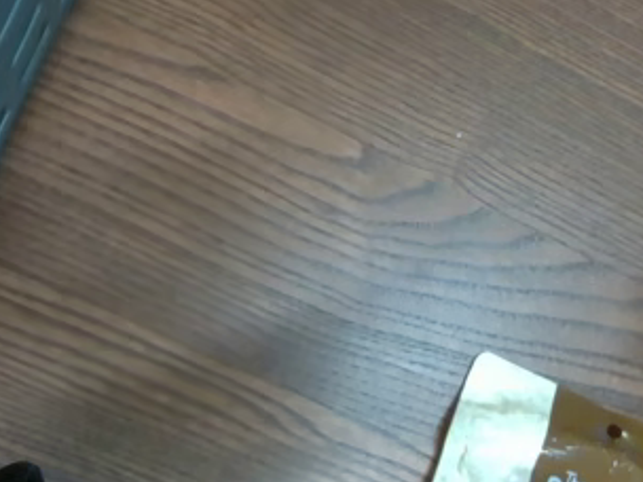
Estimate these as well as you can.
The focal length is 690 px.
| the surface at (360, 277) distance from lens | 33.0 centimetres. |
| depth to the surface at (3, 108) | 29.1 centimetres. |
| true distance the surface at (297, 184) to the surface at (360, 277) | 5.4 centimetres. |
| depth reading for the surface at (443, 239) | 33.7 centimetres. |
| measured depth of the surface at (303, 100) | 33.8 centimetres. |
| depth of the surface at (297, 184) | 33.3 centimetres. |
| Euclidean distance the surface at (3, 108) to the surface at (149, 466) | 16.2 centimetres. |
